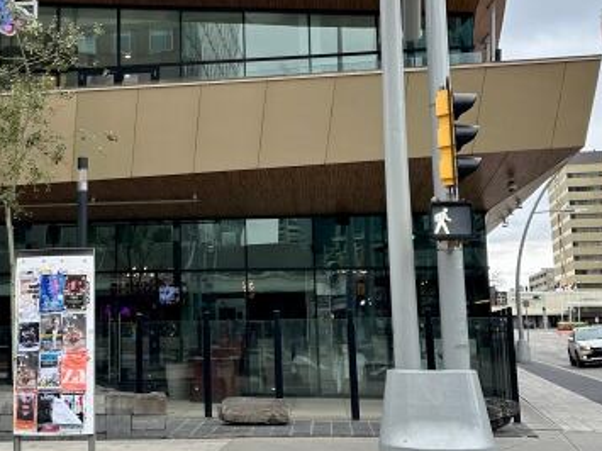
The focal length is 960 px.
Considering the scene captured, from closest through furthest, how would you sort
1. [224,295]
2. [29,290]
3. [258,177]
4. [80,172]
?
[29,290] < [80,172] < [258,177] < [224,295]

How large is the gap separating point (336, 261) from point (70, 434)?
13897mm

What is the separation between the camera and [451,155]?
11.2 metres

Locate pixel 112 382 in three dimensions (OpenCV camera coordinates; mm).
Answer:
(-3638, 3040, 18364)

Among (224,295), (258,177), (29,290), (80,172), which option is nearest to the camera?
(29,290)

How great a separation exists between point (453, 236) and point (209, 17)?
13.5m

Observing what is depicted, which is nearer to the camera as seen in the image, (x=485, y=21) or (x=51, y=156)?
(x=51, y=156)

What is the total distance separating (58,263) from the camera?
37.6 ft

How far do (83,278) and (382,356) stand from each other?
8192 mm

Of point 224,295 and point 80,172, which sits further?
point 224,295

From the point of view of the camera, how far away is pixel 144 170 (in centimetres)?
1980

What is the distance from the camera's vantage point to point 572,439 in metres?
14.8

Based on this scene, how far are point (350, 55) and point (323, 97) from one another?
3.74 metres

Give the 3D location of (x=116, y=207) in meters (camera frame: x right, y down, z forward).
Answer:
(-4.49, -0.43, 22.98)

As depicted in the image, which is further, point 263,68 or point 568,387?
point 568,387

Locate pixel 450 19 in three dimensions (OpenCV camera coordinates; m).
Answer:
(3.59, -5.04, 23.93)

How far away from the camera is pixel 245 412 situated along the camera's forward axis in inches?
631

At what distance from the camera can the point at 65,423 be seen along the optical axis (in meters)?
11.3

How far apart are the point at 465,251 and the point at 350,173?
6.40 metres

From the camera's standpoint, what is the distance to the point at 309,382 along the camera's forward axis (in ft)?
59.5

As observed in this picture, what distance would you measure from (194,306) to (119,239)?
8.49ft

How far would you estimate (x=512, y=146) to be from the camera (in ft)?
64.1

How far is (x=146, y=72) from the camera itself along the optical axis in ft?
73.5
